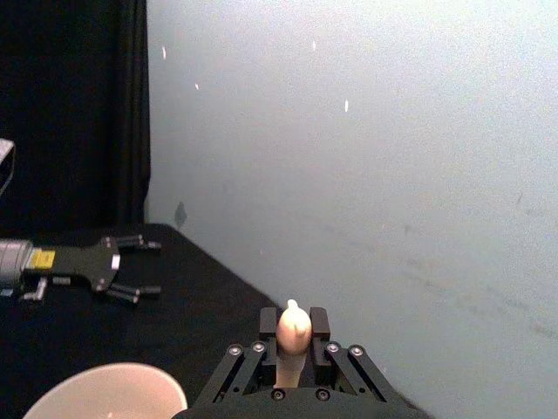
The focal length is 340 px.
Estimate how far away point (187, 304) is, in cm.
59.3
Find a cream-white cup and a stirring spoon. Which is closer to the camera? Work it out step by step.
Cream-white cup: pixel (105, 390), depth ≈ 33.8 cm
Stirring spoon: pixel (293, 332), depth ≈ 14.6 cm
Comparison: 14.6 < 33.8
Answer: stirring spoon
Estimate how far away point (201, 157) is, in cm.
79.6
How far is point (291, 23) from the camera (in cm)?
54.8
